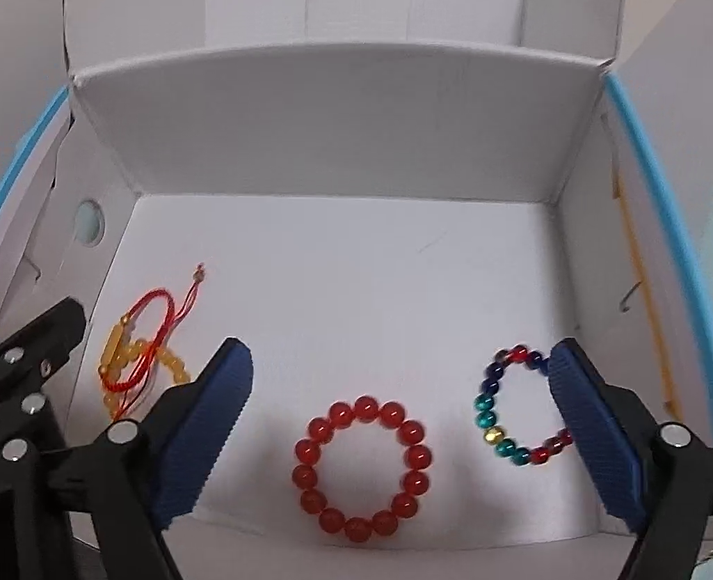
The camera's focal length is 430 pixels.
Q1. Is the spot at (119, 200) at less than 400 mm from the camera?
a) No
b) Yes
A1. b) Yes

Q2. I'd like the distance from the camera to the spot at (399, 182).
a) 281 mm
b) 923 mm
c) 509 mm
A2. a) 281 mm

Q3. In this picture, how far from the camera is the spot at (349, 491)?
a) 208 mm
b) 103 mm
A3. a) 208 mm

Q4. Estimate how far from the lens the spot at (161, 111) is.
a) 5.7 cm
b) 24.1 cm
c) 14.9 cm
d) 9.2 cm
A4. b) 24.1 cm

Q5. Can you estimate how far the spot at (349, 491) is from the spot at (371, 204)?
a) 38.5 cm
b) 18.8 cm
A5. b) 18.8 cm

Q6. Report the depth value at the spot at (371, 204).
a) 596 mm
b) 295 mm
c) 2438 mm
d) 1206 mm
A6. b) 295 mm

